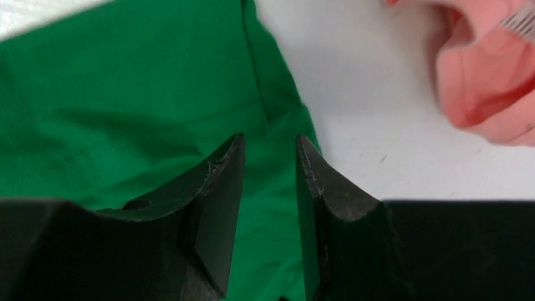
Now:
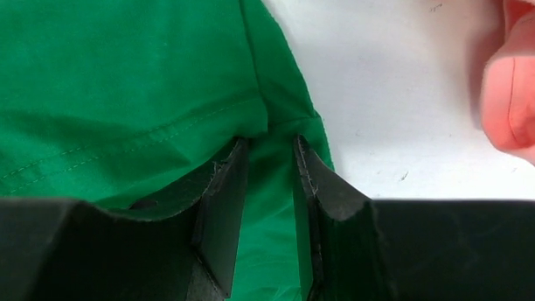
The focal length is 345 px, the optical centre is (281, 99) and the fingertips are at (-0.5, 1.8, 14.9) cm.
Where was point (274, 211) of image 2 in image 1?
[274, 186]
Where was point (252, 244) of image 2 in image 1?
[256, 222]
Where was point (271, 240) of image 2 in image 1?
[273, 217]
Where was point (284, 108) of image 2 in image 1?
[278, 103]
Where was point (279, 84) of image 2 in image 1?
[273, 80]
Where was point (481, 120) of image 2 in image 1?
[440, 105]
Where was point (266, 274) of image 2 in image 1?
[270, 249]
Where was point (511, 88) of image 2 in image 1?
[463, 78]
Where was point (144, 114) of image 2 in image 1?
[169, 111]
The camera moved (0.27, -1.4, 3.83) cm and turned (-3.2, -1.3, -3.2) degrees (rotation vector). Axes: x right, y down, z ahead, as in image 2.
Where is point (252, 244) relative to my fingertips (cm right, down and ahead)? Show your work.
In image 1: (256, 222)
Lens distortion: small
Without the rotation = (256, 222) rotated by (3.2, 1.3, 3.2) degrees = (258, 199)
Disparity in y = 199 - 244 = -45 px
Pixels from centre = 199 - 99 = 100 px
Depth = (focal length × move down - pixels from centre × move ahead) / disparity = (345 × (-1.4) - 100 × 3.83) / (-45) = (-483 - 383) / (-45) = -866 / (-45) = 19.2 cm
Right of the camera = (x - centre x) × depth / focal length = (252 - 281) × 19.2 / 345 = -1.6 cm
Down from the camera = (y - centre y) × depth / focal length = (244 - 99) × 19.2 / 345 = 8.1 cm
Offset = (right, down, depth) - fingertips = (-1.6, 8.1, 19.2) - (-0.5, 1.8, 14.9) = (-1.1, 6.3, 4.3) cm
If I closed now, would that point be between the fingertips? no
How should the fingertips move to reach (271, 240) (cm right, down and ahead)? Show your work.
In image 1: (273, 217)
Lens distortion: small
Without the rotation = (273, 217) rotated by (3.2, 1.3, 3.2) degrees = (275, 195)
Disparity in y = 195 - 240 = -45 px
Pixels from centre = 195 - 99 = 96 px
Depth = (focal length × move down - pixels from centre × move ahead) / disparity = (345 × (-1.4) - 96 × 3.83) / (-45) = (-483 - 367.68) / (-45) = -850.68 / (-45) = 18.9 cm
Right of the camera = (x - centre x) × depth / focal length = (271 - 281) × 18.9 / 345 = -0.5 cm
Down from the camera = (y - centre y) × depth / focal length = (240 - 99) × 18.9 / 345 = 7.7 cm
Offset = (right, down, depth) - fingertips = (-0.5, 7.7, 18.9) - (-0.5, 1.8, 14.9) = (0.0, 5.9, 4.0) cm
If I closed now, would that point be between the fingertips? no
